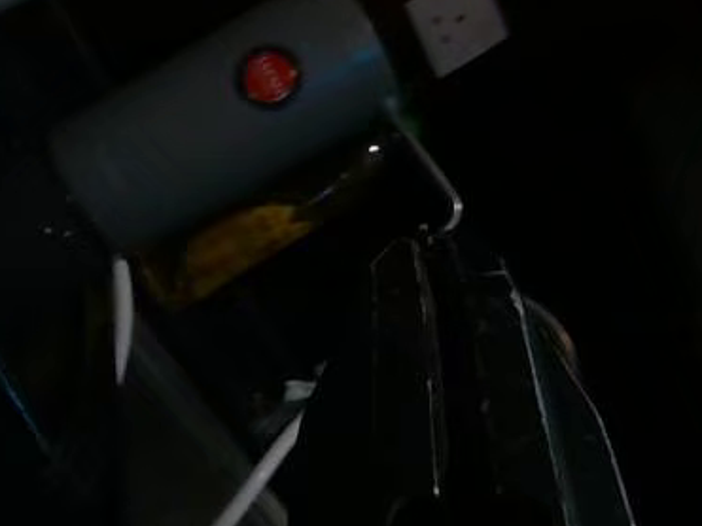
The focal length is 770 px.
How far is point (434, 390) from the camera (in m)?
0.076
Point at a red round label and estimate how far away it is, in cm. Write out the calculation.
Pixel: (269, 76)
Edge pixels: (242, 69), (296, 85)
Span in pixels = √((296 - 242)² + (85 - 69)²) = 56 px
Physical span ≈ 4.3 cm
Distance from the camera = focal length × physical span / span in pixels = 770 × 4.3 / 56 = 59.1 cm
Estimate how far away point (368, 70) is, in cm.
58.2
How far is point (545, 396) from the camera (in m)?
0.075
